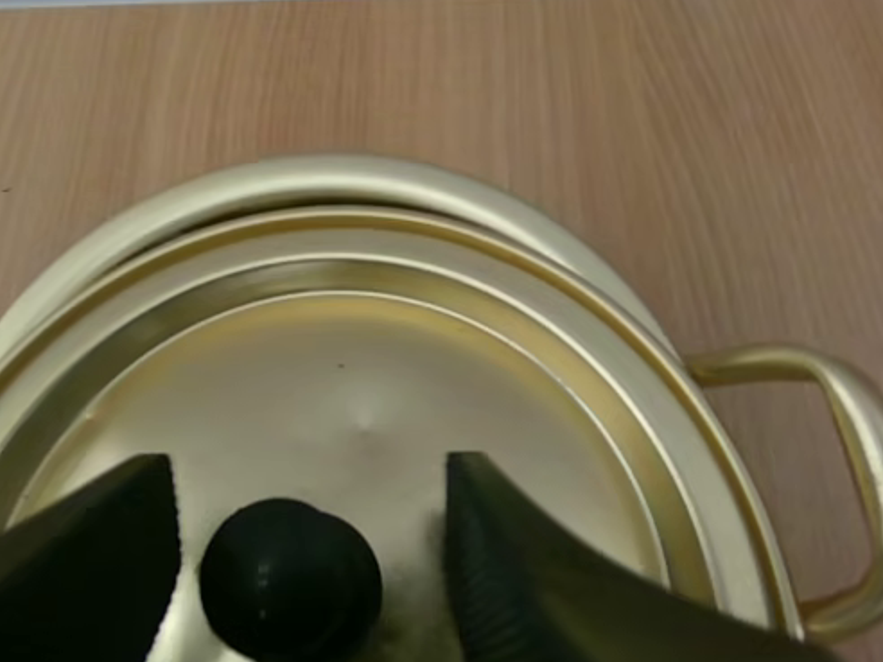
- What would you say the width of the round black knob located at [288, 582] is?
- 2.8 cm
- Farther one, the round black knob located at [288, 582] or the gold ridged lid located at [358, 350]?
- the gold ridged lid
